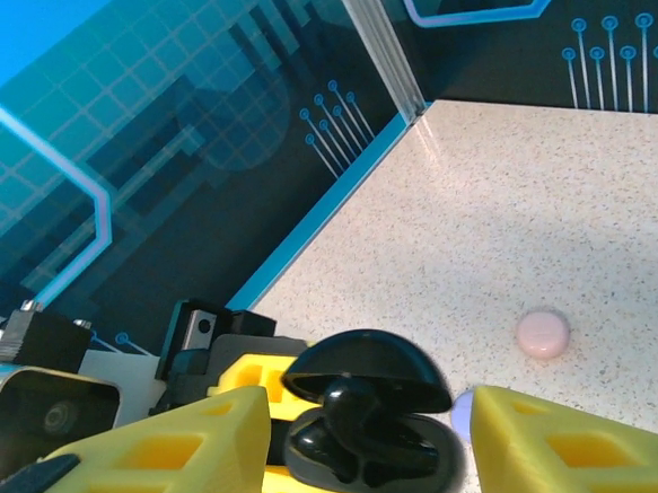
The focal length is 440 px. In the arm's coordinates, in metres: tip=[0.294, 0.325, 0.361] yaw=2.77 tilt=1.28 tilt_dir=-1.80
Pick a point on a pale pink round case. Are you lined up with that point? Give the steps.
Pale pink round case: pixel (542, 332)
Going straight down, the gripper lands at: (413, 447)
Gap right in the image ≈ 0.032 m
Gap up in the image ≈ 0.204 m
Image right, in the arm's axes = (cos(yaw), sin(yaw)) = (cos(2.77), sin(2.77)) = (-0.932, 0.363)
Image up, in the arm's axes = (-sin(yaw), cos(yaw)) = (-0.363, -0.932)
Move = gap right * image right + gap up * image up = 0.032 * (-0.932, 0.363) + 0.204 * (-0.363, -0.932) = (-0.104, -0.179) m
Goal = tip + move = (0.294, 0.325) + (-0.104, -0.179) = (0.190, 0.146) m
Length of the move = sqrt((-0.104)^2 + (-0.179)^2) = 0.207 m
Lined up (within 0.02 m)? 0.207 >= 0.02, so no
